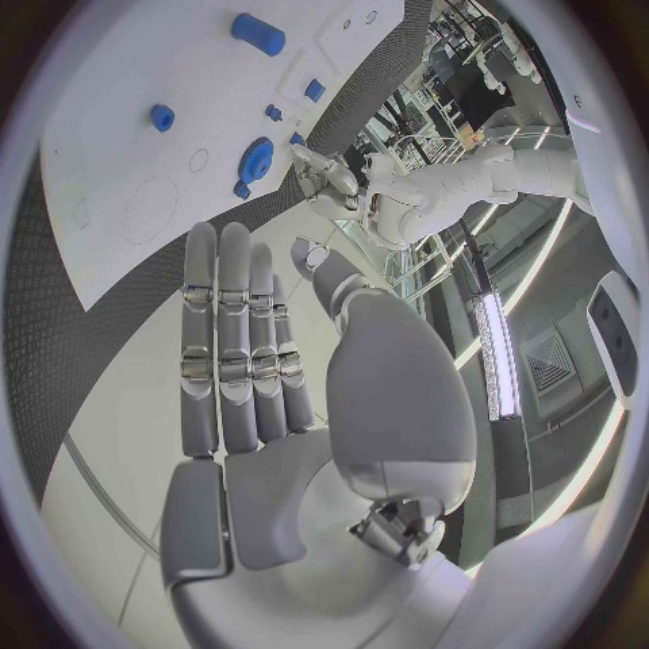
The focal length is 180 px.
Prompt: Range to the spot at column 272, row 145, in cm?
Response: 21.7 cm

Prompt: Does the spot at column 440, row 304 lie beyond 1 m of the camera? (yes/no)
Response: Yes

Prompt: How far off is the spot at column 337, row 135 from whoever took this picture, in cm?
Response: 42.0 cm

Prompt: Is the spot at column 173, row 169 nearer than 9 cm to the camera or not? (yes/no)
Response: No

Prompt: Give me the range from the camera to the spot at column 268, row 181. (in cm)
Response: 32.4 cm

